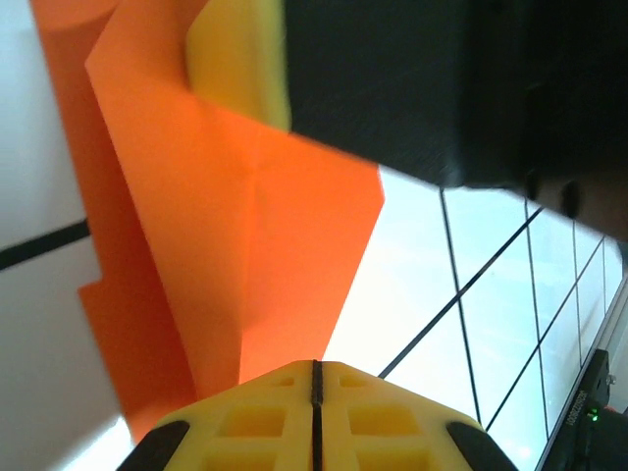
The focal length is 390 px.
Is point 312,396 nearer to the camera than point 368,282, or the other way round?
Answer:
point 312,396
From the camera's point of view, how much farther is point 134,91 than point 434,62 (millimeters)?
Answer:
26
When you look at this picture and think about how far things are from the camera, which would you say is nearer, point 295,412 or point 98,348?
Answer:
point 295,412
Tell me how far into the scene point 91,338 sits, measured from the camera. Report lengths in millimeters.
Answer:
89
